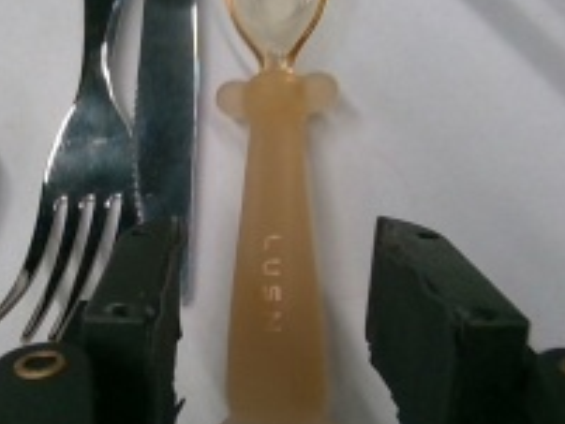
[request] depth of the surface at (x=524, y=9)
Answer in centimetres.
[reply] The surface at (x=524, y=9) sits about 15.7 cm away.
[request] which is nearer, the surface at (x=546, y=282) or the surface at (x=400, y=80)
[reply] The surface at (x=546, y=282) is closer to the camera.
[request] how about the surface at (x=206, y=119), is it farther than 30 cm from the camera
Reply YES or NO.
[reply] NO.
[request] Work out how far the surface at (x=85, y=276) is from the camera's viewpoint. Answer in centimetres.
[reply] About 12.9 cm.
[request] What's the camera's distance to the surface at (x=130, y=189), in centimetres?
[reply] It's roughly 13.6 cm from the lens.
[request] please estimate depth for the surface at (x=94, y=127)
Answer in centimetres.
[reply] Maybe 14.4 cm.
